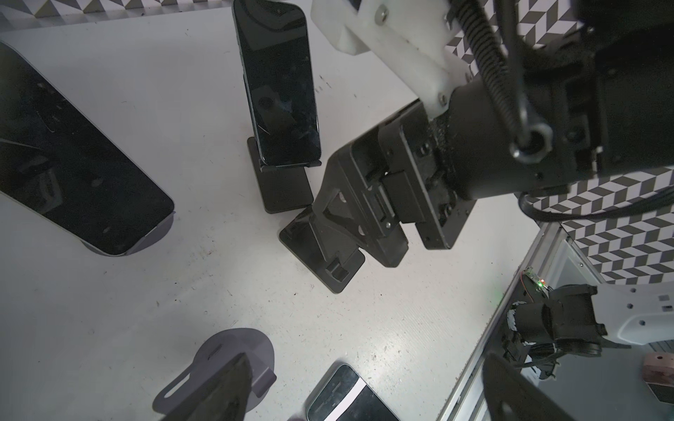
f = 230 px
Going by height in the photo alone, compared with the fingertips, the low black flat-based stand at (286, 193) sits higher.
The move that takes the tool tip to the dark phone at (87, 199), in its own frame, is 0.23 metres left, 0.02 metres up and 0.13 metres forward.
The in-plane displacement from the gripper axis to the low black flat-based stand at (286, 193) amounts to 0.10 metres left and 0.03 metres down.
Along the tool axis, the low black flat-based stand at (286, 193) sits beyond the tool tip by 0.27 metres.
